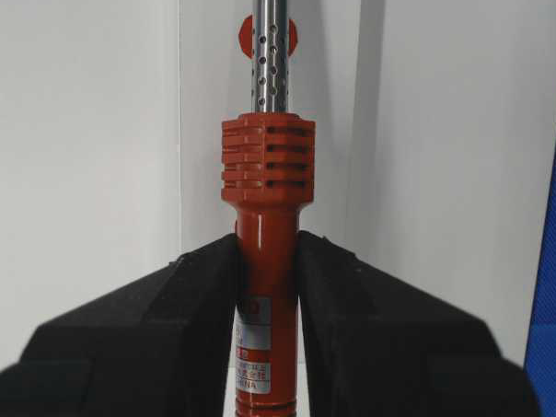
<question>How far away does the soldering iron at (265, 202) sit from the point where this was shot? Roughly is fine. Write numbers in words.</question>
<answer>one hundred forty-eight millimetres</answer>
